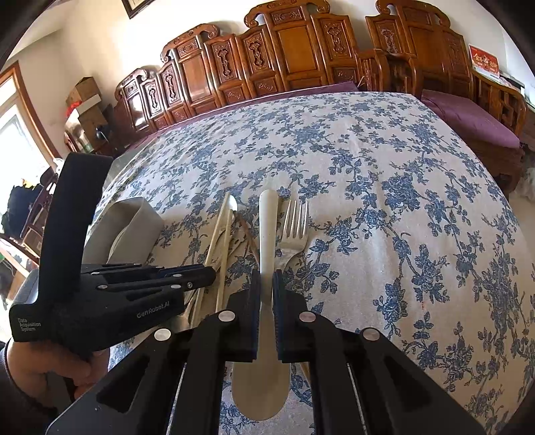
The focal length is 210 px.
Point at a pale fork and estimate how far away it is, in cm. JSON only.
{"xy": [294, 239], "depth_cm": 20.6}
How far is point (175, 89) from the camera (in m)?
1.184
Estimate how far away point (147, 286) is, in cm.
11.4
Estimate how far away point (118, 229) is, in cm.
30.6
